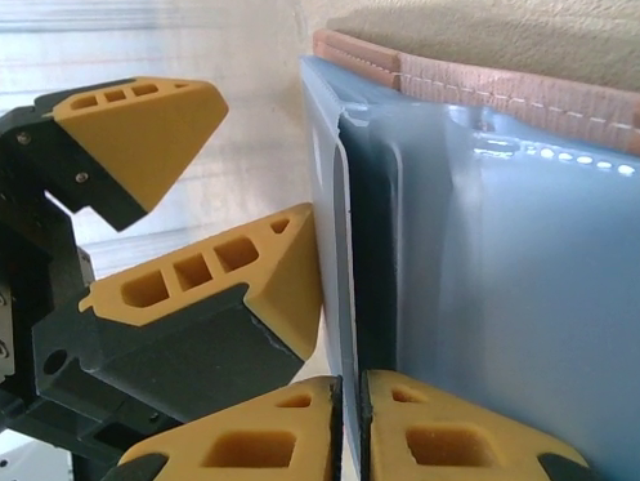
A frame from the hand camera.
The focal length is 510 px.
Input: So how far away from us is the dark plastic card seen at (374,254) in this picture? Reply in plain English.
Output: Somewhere near 10.9 cm.
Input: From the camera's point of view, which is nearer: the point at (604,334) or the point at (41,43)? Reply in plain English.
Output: I'd say the point at (604,334).
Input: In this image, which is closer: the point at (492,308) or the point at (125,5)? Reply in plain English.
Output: It looks like the point at (492,308) is nearer.
